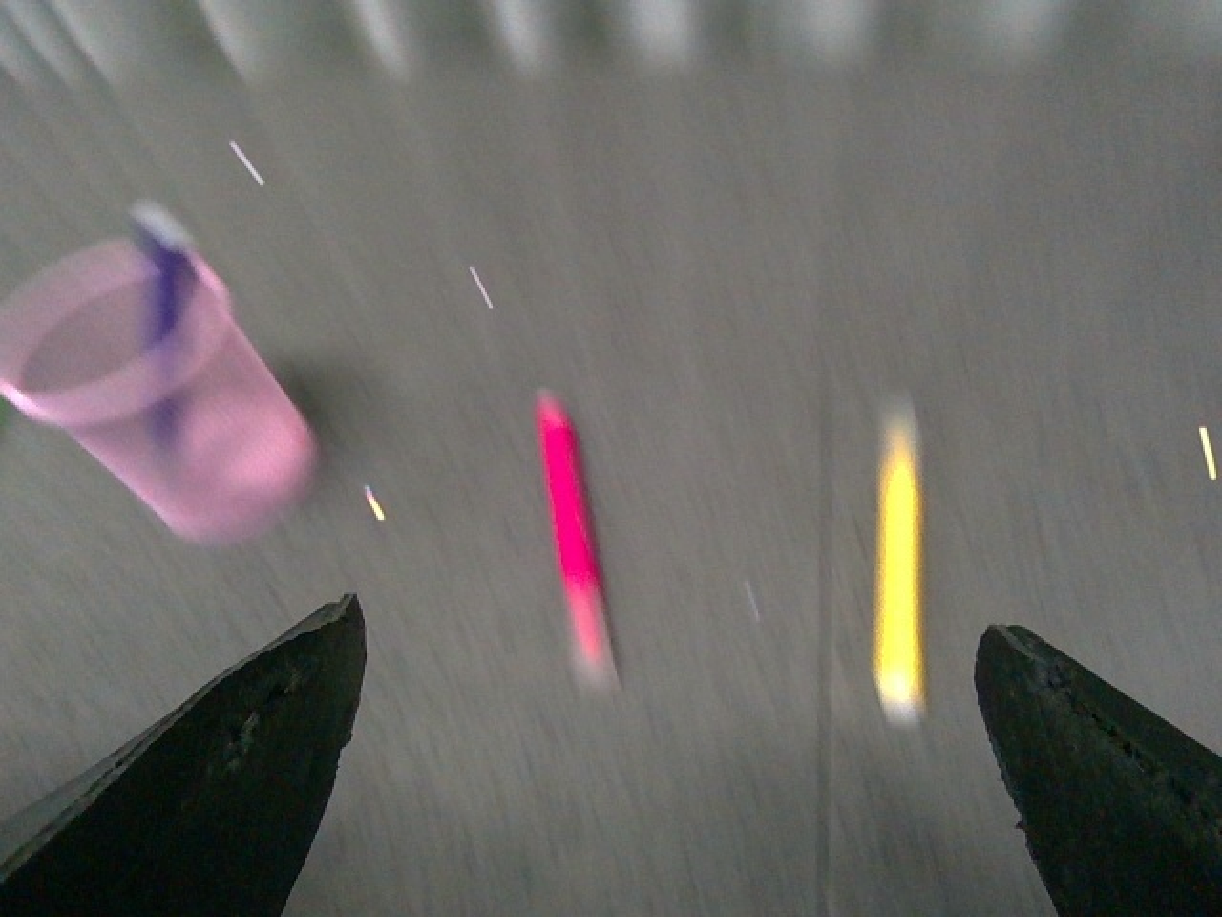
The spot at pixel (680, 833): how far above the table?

It's 0.0 centimetres up.

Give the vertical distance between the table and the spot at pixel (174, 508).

It's 1.8 centimetres up.

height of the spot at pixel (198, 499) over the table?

It's 1.9 centimetres up.

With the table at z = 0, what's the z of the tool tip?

The tips are 16.5 centimetres up.

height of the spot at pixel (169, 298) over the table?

It's 6.3 centimetres up.

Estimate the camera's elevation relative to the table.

The camera is at 26.5 centimetres.

